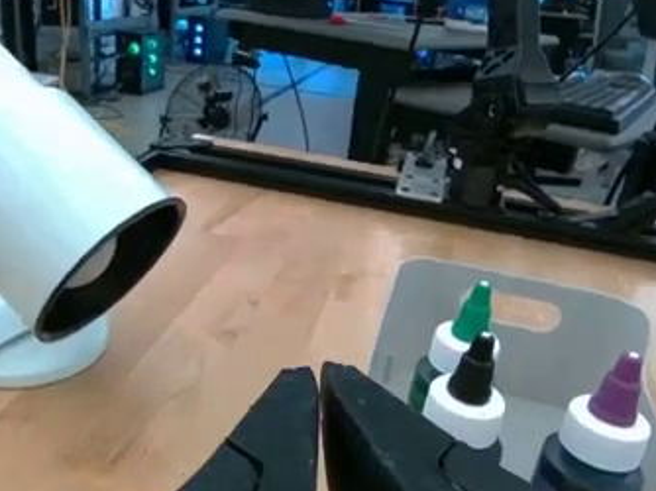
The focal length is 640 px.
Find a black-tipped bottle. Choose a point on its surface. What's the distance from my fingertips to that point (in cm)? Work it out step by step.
Where the fingertips would meet: at (311, 382), depth: about 11.0 cm
Black-tipped bottle: at (464, 409), depth: about 23.1 cm
Forward = object depth - fingertip depth = 23.1 - 11.0 = 12.1 cm
Right of the fingertips: about 6.7 cm
Down from the fingertips: about 3.2 cm
Straight-line distance = sqrt(forward^2 + right^2 + down^2) = sqrt(12.1^2 + 6.7^2 + 3.2^2) = 14.2 cm
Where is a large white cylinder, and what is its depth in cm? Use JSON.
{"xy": [61, 215], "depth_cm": 31.5}
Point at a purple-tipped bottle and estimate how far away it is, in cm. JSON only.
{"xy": [590, 476], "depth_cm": 22.6}
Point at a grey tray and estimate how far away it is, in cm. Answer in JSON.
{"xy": [554, 362], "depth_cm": 39.0}
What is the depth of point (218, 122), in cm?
351.5
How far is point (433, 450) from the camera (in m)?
0.072
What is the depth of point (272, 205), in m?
0.692
